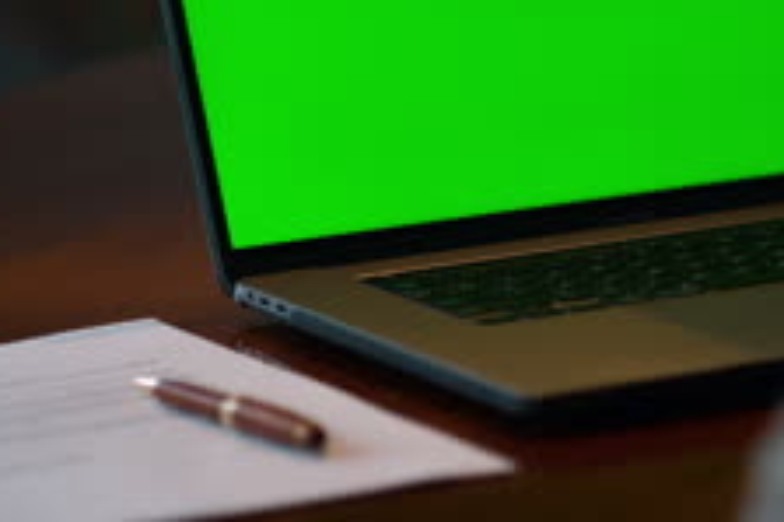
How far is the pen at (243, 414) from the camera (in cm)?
196.5
